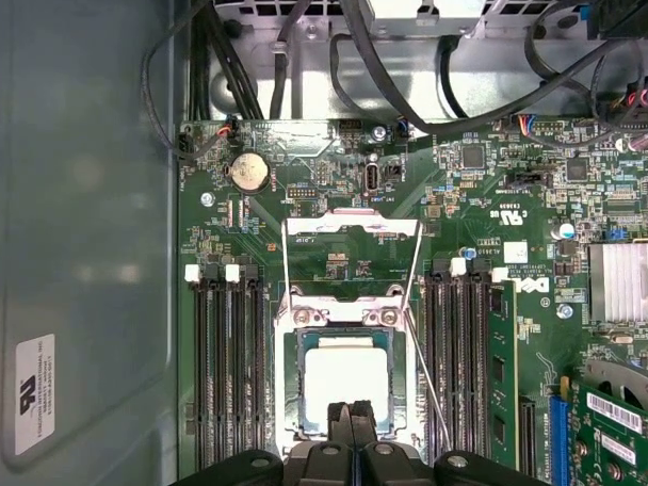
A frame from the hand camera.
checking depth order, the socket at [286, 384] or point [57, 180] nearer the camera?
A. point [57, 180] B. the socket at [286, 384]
A. point [57, 180]
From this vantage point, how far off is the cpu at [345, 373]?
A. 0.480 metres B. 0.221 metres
B. 0.221 metres
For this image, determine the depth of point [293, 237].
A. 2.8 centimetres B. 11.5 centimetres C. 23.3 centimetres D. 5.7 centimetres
C. 23.3 centimetres
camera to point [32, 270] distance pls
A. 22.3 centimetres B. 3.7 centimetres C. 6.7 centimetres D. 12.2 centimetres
D. 12.2 centimetres
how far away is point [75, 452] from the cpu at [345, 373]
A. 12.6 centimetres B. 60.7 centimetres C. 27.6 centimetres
A. 12.6 centimetres
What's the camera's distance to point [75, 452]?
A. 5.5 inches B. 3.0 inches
A. 5.5 inches
